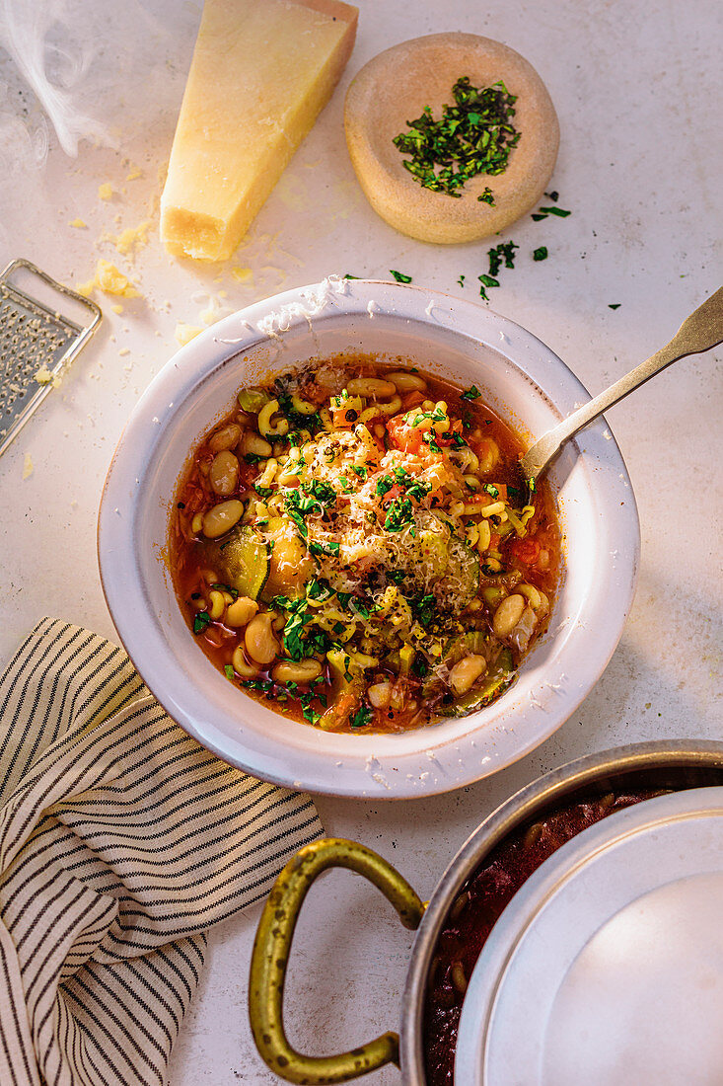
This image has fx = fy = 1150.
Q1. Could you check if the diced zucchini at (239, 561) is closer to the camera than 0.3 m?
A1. No

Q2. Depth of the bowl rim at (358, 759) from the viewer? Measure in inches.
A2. Approximately 16.9 in

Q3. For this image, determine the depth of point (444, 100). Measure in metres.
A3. Approximately 0.535 m

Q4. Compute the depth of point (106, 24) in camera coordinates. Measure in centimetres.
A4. Approximately 54.9 cm

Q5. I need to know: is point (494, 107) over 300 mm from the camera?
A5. Yes

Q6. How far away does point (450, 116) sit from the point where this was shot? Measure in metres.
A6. Approximately 0.530 m

